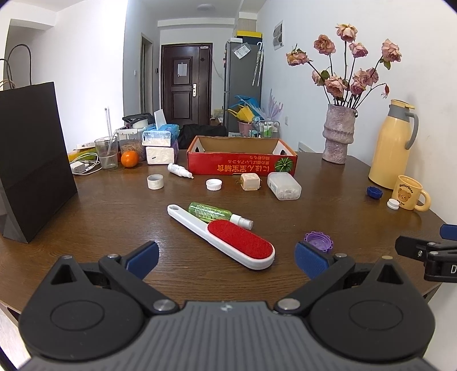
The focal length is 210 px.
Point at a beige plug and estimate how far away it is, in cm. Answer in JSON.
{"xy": [250, 181], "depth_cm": 55.5}
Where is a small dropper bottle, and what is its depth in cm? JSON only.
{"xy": [178, 170], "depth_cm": 62.4}
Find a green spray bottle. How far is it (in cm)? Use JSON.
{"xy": [211, 212], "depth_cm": 41.5}
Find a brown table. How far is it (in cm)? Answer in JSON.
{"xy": [114, 205], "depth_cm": 47.1}
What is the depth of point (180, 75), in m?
4.37
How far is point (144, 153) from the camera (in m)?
0.74
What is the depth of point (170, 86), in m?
4.45
